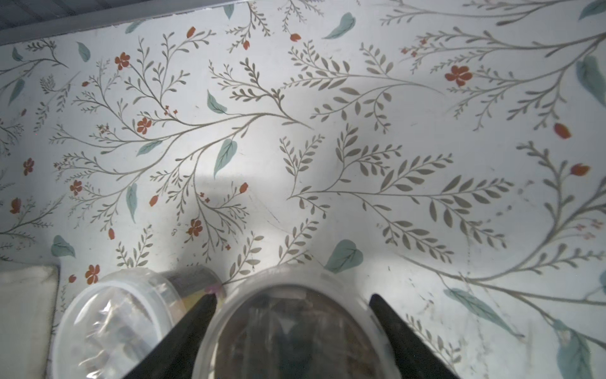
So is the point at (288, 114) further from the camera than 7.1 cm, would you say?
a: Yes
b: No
a
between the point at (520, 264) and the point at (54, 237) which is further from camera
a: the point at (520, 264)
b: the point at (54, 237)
b
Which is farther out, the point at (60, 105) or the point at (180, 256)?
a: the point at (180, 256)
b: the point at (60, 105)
b
